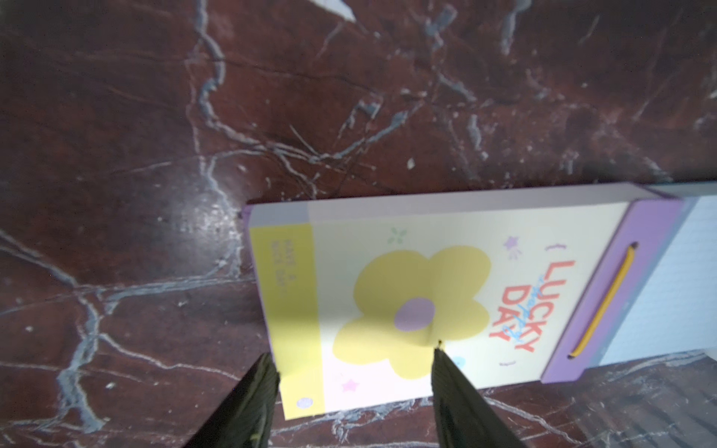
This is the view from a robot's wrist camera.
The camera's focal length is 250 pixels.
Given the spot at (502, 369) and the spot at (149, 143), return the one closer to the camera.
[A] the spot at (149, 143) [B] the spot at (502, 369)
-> A
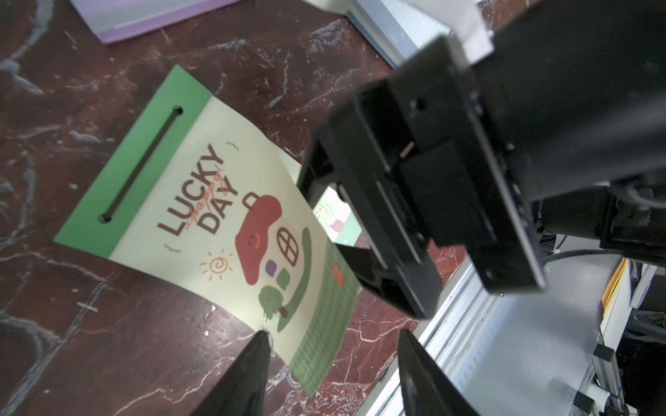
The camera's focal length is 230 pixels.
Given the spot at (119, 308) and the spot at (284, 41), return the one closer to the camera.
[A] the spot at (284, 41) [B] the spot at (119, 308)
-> B
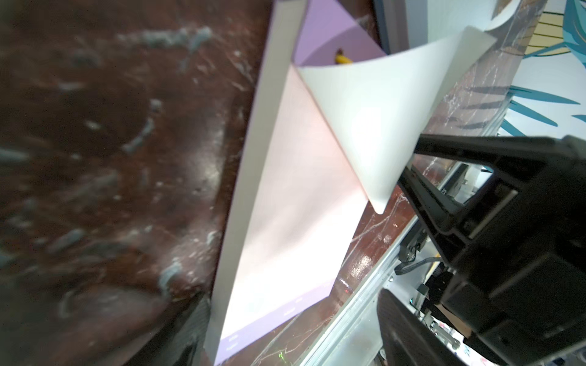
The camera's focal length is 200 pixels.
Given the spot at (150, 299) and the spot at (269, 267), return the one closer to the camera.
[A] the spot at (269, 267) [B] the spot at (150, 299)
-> B
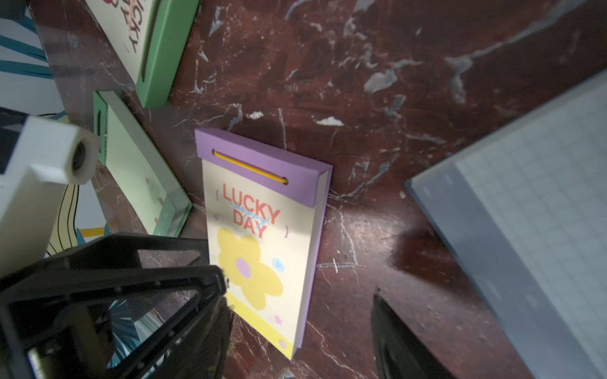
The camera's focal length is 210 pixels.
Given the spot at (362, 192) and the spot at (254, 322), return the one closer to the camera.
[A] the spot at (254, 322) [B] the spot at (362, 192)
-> B
